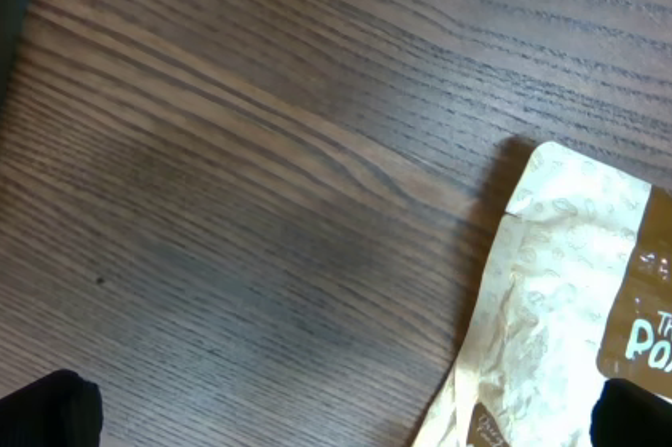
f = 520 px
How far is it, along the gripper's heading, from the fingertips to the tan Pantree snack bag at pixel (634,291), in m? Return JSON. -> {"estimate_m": 0.074}
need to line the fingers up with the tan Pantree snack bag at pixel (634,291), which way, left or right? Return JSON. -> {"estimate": "right"}
